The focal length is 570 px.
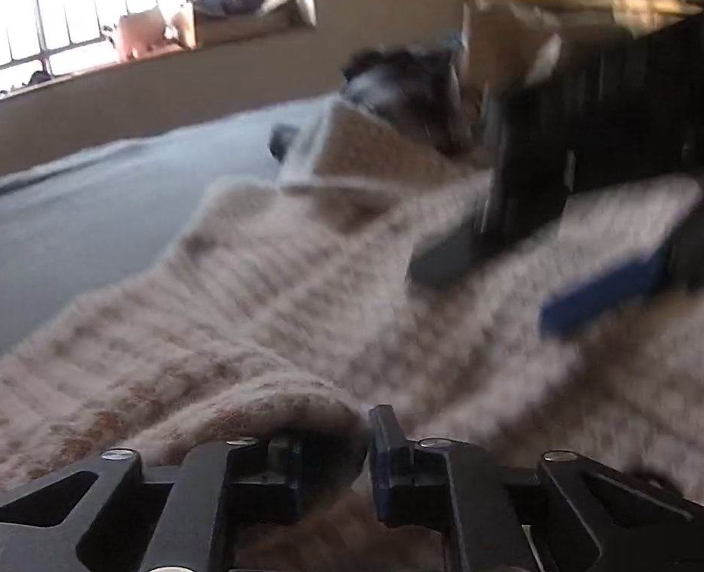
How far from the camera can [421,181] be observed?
16.21 inches

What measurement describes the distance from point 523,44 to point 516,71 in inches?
1.09

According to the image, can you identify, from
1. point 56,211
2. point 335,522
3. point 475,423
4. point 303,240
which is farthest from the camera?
point 56,211

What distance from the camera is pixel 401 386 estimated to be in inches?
8.22

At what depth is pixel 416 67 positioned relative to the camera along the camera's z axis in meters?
0.509

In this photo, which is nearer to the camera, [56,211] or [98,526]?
[98,526]

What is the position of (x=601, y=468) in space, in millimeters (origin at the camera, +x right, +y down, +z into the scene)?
(44, 32, 89)

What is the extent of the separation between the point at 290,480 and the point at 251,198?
328 millimetres

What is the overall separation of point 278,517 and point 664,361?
0.577 ft

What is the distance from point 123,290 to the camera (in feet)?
1.027

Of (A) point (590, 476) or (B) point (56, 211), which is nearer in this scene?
(A) point (590, 476)

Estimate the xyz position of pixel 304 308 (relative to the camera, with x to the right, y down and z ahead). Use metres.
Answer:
(-0.022, 0.010, 0.265)

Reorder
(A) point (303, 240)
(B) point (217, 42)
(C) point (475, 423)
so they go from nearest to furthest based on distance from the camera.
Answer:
(C) point (475, 423), (A) point (303, 240), (B) point (217, 42)

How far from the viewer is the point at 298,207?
381 mm

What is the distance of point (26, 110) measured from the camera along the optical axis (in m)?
1.312

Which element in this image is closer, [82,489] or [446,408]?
[82,489]

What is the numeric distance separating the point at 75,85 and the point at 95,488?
1.584 meters

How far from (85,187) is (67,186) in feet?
0.155

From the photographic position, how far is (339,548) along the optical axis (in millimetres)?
133

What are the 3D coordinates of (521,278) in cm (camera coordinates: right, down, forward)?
(7.8, -0.4, 25.4)

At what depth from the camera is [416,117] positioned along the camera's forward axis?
46.2 cm

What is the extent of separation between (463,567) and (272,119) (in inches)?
34.62

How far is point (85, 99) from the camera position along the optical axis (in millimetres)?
1384
